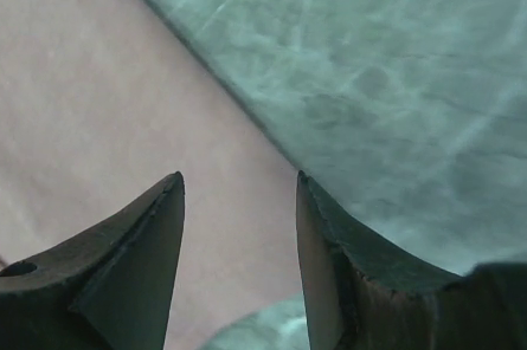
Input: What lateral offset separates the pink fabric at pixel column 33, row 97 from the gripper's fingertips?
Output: left 89mm
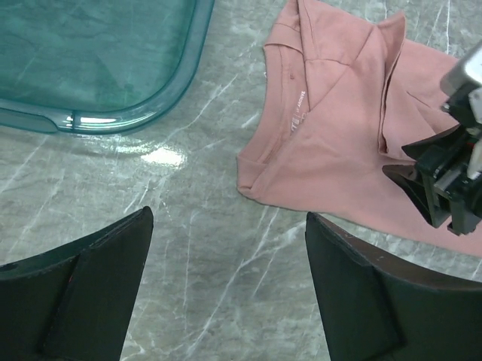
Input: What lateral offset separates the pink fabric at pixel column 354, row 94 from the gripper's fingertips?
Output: right 139mm
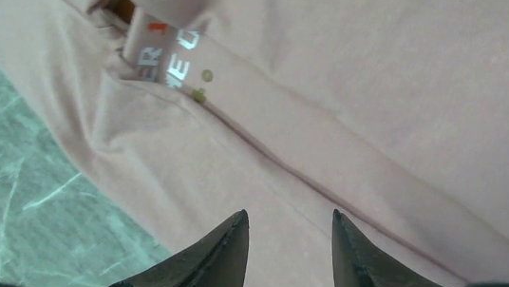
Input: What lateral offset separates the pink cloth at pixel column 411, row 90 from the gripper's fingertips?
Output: right 60mm
